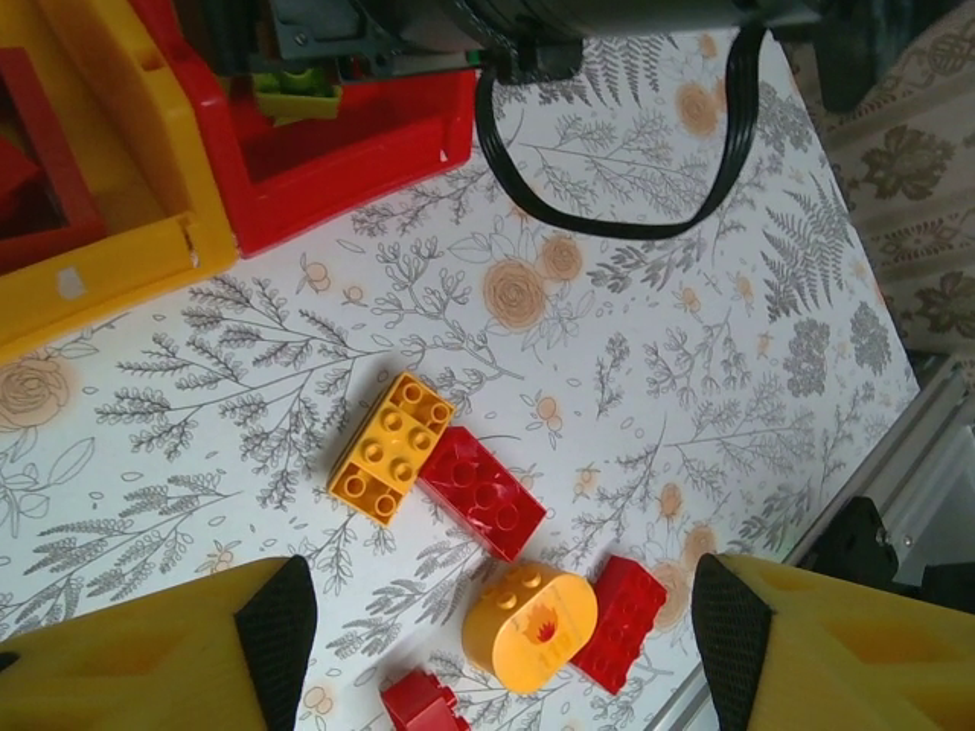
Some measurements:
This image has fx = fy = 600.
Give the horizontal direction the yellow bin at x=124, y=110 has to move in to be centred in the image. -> Right
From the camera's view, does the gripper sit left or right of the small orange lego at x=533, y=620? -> Left
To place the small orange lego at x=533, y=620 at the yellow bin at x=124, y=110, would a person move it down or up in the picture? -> Up
